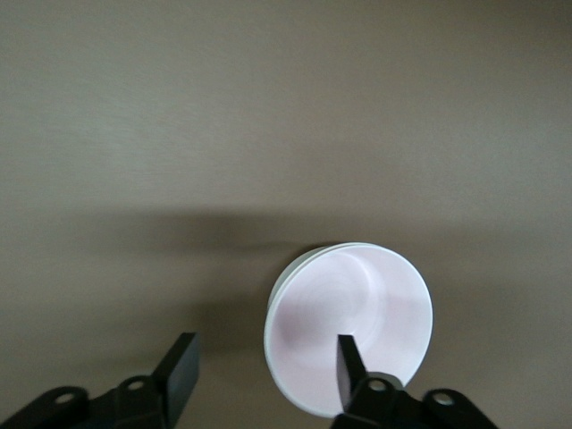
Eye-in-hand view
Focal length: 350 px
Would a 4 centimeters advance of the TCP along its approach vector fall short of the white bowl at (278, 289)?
yes

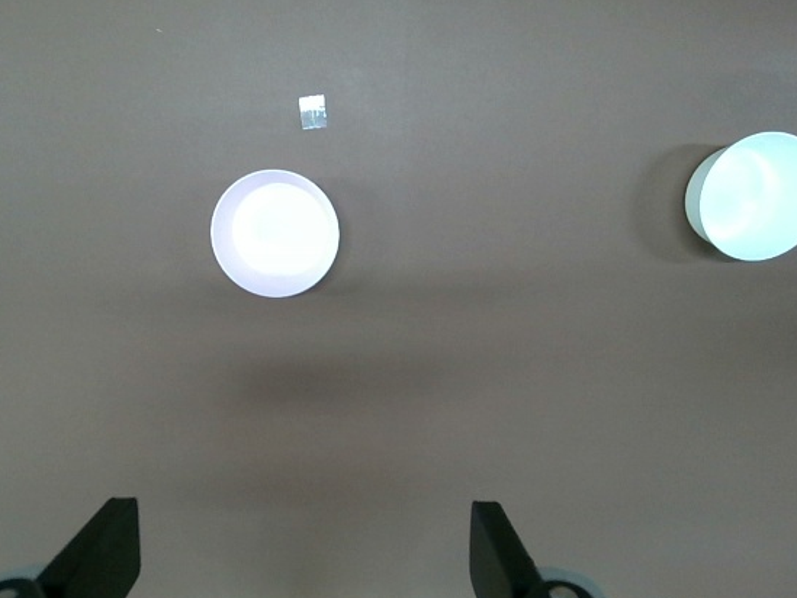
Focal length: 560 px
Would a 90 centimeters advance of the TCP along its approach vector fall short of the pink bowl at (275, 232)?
no

